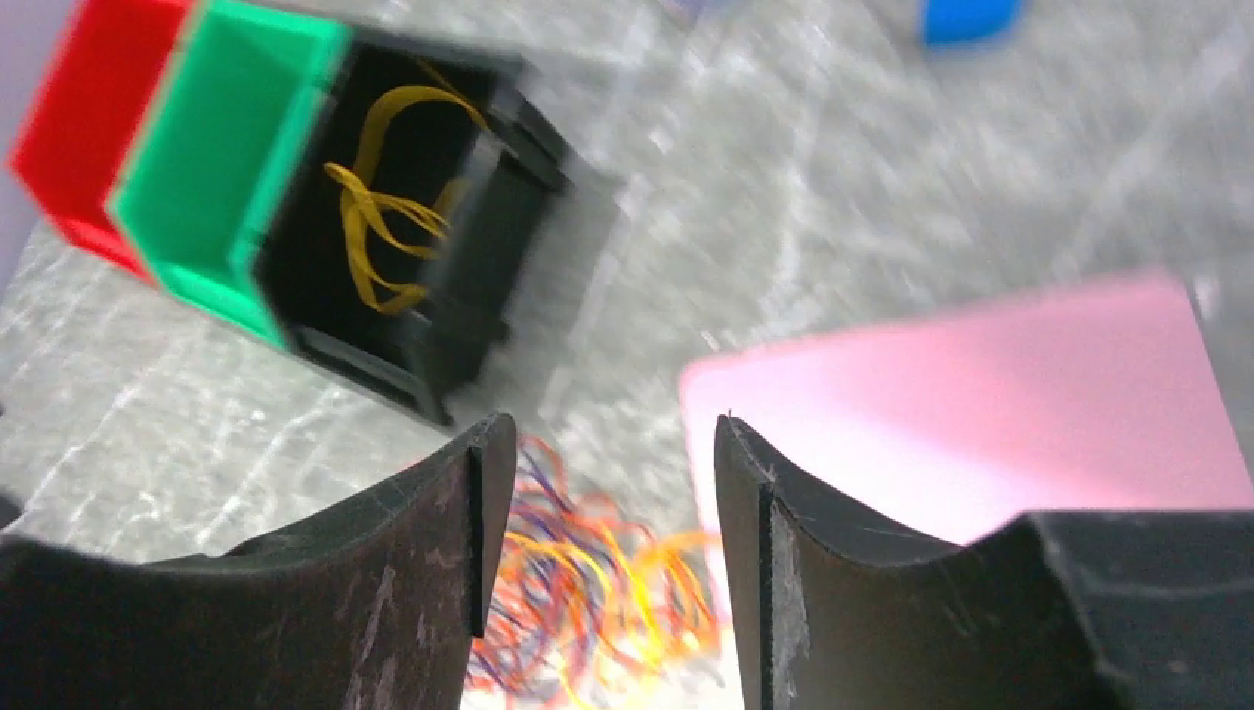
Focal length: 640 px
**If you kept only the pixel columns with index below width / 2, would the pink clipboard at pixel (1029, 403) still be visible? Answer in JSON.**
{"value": "no"}

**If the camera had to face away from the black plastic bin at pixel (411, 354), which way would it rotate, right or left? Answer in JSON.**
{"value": "right"}

